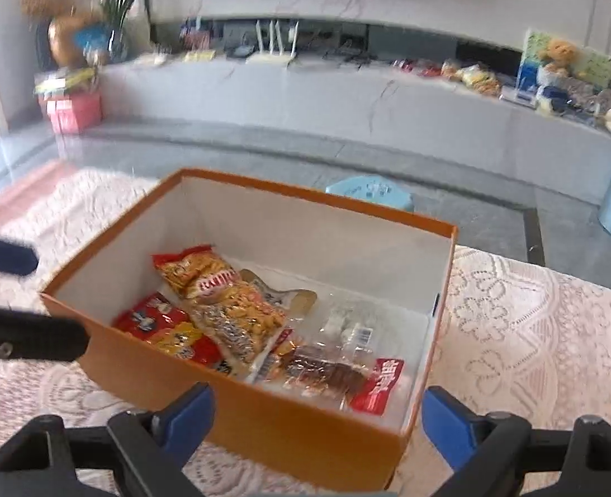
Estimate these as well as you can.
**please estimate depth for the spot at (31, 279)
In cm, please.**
47.3cm.

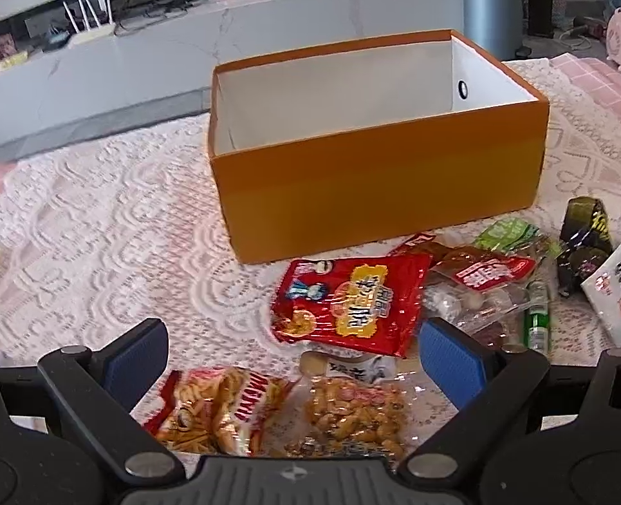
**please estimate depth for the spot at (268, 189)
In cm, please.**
38.2cm.

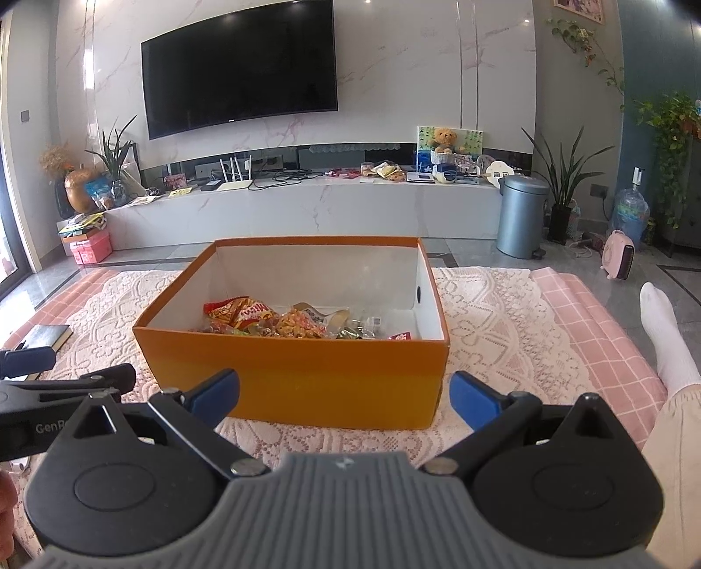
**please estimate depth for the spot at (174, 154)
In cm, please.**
178.0cm.

